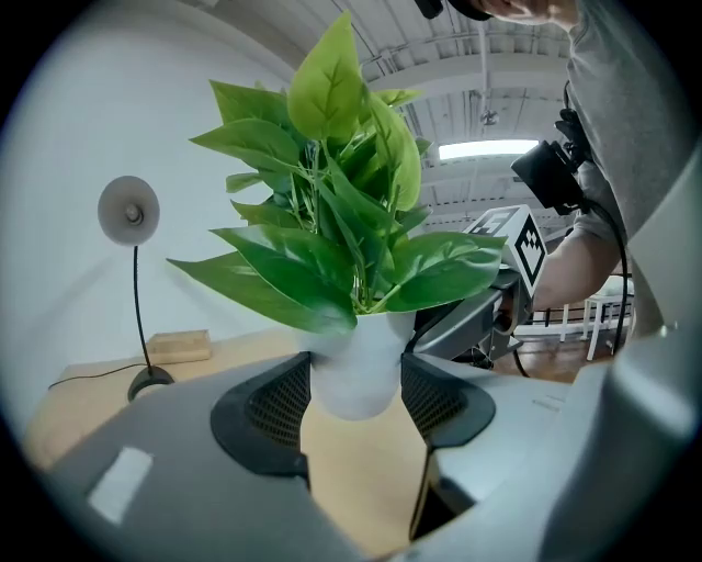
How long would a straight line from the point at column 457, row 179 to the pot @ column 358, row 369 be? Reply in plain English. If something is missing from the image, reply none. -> Taking depth into account, the point at column 457, row 179 and the pot @ column 358, row 369 are 327.2 centimetres apart.
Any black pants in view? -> No
